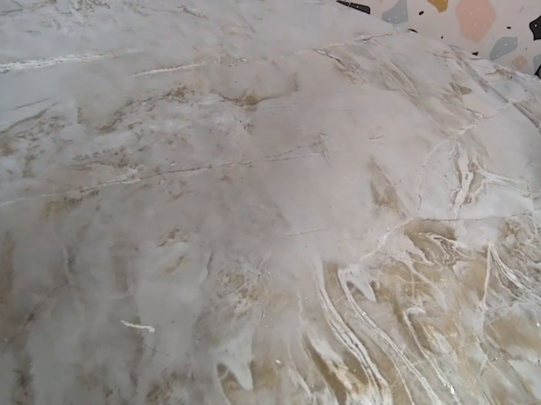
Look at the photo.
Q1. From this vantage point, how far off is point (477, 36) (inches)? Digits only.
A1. 21.8

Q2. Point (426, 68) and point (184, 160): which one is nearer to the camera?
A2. point (184, 160)

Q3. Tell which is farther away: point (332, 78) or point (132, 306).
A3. point (332, 78)

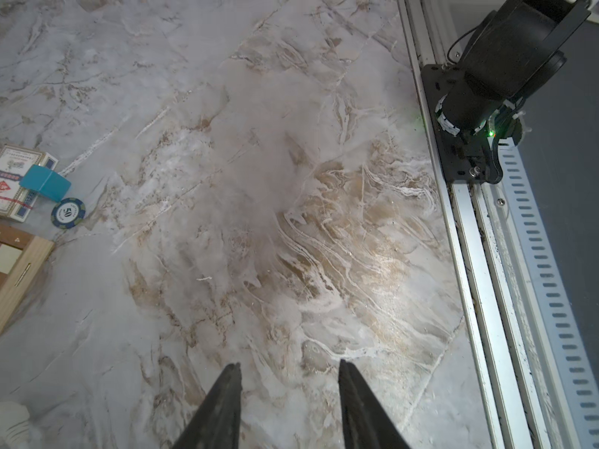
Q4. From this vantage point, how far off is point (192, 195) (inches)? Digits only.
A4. 13.1

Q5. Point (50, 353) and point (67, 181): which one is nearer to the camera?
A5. point (50, 353)

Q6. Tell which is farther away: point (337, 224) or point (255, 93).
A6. point (255, 93)

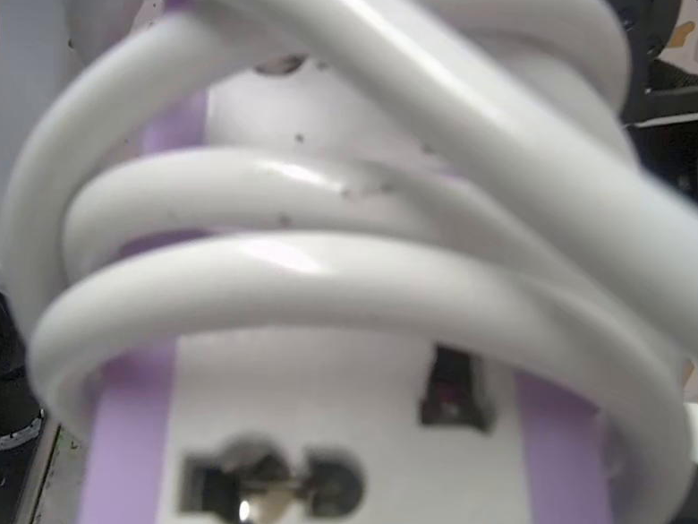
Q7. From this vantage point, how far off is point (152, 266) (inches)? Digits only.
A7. 2.1

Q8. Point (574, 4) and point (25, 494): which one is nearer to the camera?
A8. point (574, 4)

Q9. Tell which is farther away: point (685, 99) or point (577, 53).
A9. point (685, 99)

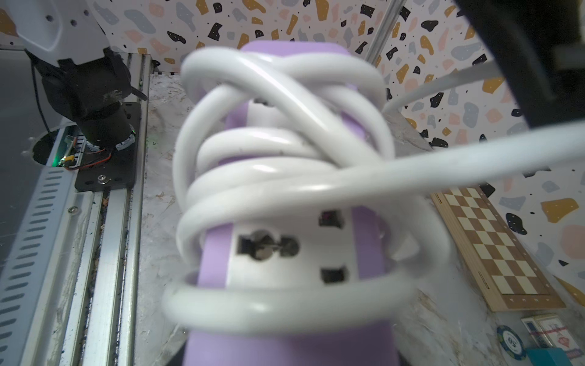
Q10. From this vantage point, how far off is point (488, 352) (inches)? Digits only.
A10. 11.6

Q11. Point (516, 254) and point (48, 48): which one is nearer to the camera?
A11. point (48, 48)

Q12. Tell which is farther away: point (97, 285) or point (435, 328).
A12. point (435, 328)

